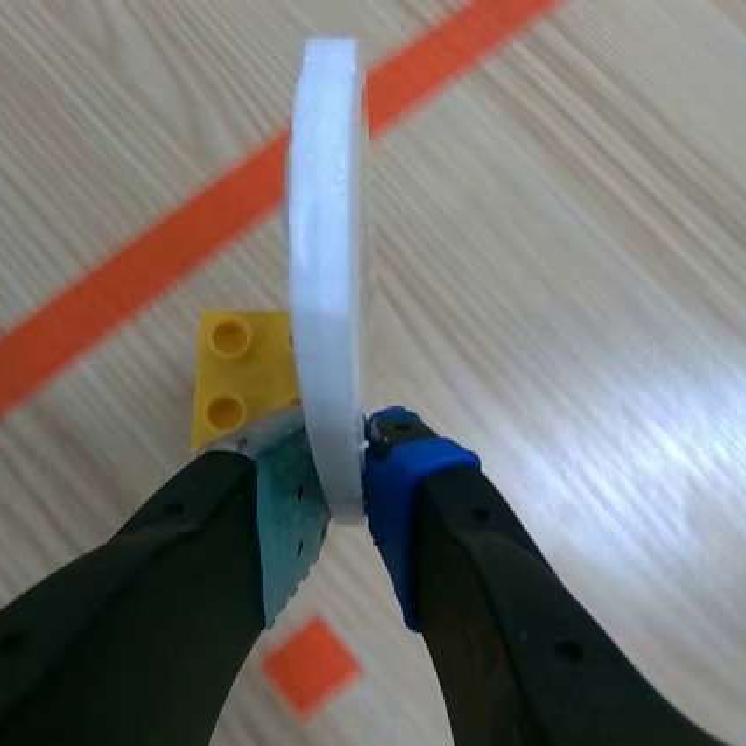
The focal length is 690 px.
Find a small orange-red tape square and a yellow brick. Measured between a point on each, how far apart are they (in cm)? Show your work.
Small orange-red tape square: pixel (314, 664), depth ≈ 18.2 cm
Yellow brick: pixel (244, 358), depth ≈ 14.7 cm
Gap in the image plane ≈ 7.9 cm
Depth gap = 18.2 - 14.7 = 3.5 cm
Total distance = √(gap in the image plane² + depth gap²) = √(7.9² + 3.5²) = 8.6 cm
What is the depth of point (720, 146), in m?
0.229
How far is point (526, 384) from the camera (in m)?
0.205
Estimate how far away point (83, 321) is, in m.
0.197
